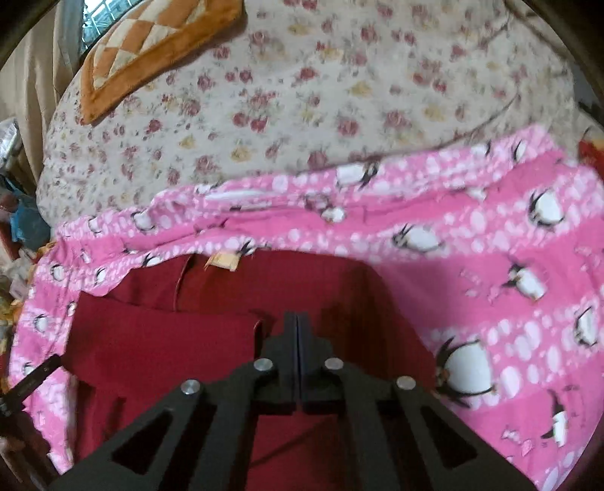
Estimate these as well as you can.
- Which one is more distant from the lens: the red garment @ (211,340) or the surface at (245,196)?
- the surface at (245,196)
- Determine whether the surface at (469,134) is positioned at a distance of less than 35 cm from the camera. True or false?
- true
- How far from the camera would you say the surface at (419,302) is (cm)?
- 16.1 cm
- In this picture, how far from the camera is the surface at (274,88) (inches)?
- 10.2 in
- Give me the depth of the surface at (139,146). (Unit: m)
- 0.307 m
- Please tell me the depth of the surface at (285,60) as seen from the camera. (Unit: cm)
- 24.1 cm
